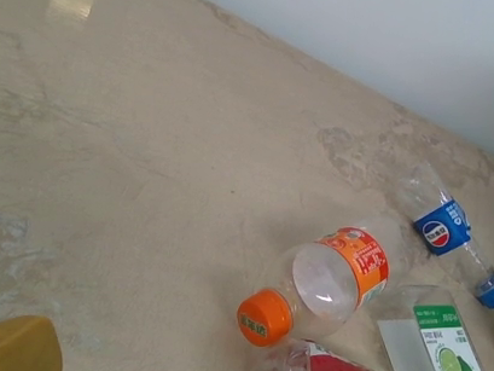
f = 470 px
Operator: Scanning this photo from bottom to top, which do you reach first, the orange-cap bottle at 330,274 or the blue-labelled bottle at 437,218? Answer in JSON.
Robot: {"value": "the orange-cap bottle"}
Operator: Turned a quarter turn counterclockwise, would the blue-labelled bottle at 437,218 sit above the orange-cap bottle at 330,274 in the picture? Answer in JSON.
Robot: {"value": "yes"}
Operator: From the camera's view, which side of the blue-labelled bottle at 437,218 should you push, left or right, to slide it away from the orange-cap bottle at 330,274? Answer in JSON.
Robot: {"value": "left"}
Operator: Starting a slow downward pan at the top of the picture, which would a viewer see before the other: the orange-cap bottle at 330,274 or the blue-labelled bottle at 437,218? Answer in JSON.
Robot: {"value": "the blue-labelled bottle"}
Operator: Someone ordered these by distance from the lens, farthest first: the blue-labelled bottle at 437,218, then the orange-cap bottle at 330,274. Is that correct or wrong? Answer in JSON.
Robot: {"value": "correct"}
